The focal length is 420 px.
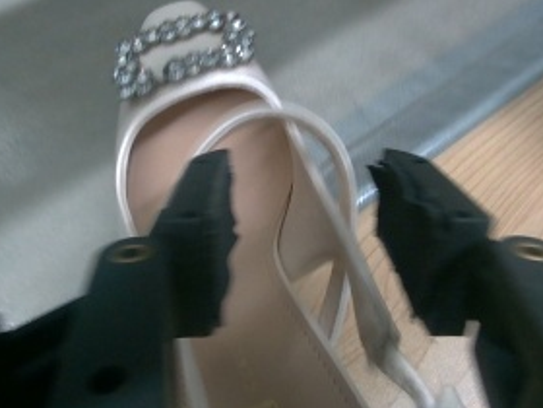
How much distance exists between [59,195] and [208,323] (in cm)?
13.7

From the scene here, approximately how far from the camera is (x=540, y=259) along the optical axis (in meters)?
0.071

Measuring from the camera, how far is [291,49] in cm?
22.5

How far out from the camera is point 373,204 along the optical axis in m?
0.188

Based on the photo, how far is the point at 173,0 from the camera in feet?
0.793

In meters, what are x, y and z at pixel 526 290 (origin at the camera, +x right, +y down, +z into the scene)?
(0.039, 0.013, 0.064)

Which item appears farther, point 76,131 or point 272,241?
point 76,131

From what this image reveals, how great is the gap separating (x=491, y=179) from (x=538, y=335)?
0.507 feet

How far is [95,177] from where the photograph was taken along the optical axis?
0.641 feet

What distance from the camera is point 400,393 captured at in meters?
0.158

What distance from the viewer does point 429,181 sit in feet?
0.304

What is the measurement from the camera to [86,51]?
0.227 m

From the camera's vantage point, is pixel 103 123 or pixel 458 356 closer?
pixel 458 356

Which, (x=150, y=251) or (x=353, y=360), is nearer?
(x=150, y=251)

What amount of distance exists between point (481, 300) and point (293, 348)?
100mm

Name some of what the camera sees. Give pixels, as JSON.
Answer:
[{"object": "slingback strap", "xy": [332, 218]}]

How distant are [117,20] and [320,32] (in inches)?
4.50

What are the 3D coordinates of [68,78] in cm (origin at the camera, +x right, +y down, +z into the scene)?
(-10.6, -6.5, 21.9)
